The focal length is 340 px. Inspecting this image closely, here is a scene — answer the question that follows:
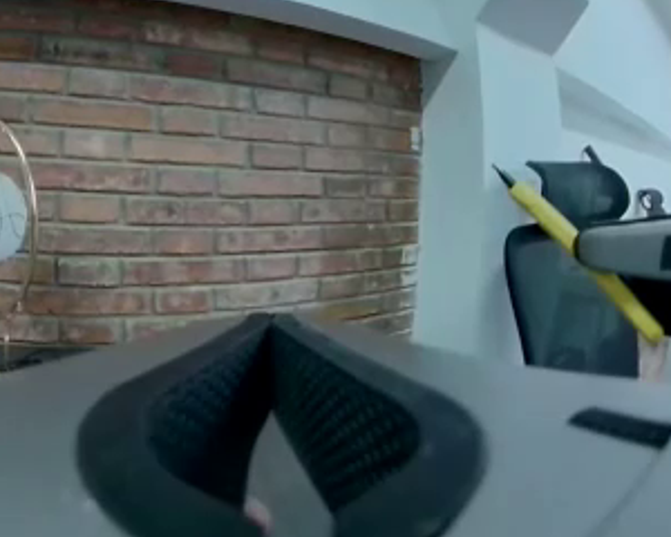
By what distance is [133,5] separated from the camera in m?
0.42

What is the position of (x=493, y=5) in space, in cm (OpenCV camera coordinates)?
(40.3, -57.1, 60.6)

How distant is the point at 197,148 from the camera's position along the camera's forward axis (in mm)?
570

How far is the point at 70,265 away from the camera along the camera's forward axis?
0.51m

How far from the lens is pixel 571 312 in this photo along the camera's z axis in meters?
0.73

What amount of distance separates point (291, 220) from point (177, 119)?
315 mm

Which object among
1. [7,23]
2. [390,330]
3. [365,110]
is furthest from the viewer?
[390,330]

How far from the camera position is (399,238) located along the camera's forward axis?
0.89 m

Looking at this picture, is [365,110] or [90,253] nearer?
[90,253]

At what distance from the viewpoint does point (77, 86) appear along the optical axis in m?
0.42

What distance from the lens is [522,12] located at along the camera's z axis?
649 mm

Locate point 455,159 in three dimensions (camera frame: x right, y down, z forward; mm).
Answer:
(297, -247, 784)

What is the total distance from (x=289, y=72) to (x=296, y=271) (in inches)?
17.15

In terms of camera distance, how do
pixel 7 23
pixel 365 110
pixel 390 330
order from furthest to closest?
pixel 390 330
pixel 365 110
pixel 7 23

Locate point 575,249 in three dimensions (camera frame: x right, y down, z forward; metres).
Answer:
(0.162, -0.003, 0.216)

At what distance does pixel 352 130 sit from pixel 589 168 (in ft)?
1.99

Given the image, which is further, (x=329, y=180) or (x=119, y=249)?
(x=329, y=180)

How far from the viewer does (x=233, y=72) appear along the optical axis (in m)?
0.56

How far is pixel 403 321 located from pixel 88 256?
774mm

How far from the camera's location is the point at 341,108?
70.9cm

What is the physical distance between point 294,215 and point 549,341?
60.3 cm

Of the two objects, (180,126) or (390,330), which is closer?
(180,126)

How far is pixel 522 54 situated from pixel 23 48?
1.16 metres
